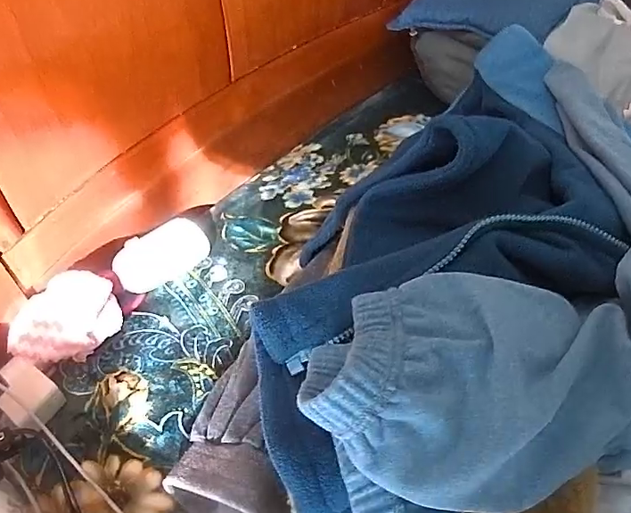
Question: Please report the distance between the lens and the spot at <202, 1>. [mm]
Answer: Around 483mm.

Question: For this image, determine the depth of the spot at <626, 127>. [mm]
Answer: Close to 492mm.

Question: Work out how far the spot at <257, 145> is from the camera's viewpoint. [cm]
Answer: That's 63.5cm.

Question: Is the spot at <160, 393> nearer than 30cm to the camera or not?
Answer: No.

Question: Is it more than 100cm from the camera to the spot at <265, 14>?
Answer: No.

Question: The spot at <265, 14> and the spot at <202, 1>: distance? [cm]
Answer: Around 8.7cm.

